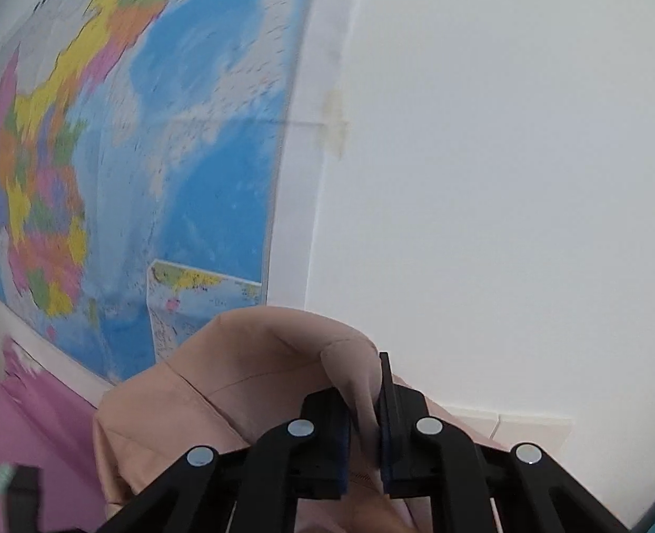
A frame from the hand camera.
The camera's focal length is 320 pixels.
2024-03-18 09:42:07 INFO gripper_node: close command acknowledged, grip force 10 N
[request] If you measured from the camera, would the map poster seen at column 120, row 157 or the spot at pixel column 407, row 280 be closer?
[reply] spot at pixel column 407, row 280
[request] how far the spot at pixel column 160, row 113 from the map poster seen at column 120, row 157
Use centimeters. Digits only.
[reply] 7.0
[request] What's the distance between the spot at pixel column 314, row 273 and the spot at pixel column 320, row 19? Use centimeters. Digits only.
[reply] 21.5
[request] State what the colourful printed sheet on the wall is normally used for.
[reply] Showing geography and finding places
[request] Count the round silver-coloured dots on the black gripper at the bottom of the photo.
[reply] Four
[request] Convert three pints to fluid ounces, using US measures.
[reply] Three US pints is 48 US fluid ounces.
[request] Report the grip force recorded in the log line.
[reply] 10 N
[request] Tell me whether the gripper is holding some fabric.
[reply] Yes, the gripper is pinching a piece of fabric.
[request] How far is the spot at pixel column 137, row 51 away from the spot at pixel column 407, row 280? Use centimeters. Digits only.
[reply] 36.6
